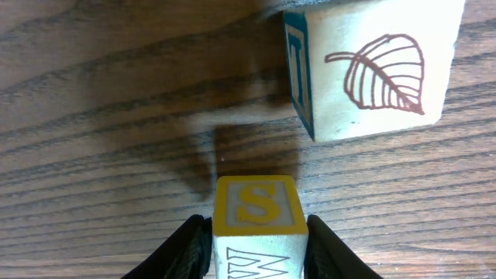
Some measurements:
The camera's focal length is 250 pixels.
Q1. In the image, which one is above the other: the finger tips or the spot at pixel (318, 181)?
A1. The spot at pixel (318, 181).

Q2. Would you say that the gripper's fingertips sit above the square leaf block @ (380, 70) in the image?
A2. No.

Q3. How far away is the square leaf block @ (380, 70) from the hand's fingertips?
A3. Approximately 7.1 cm.

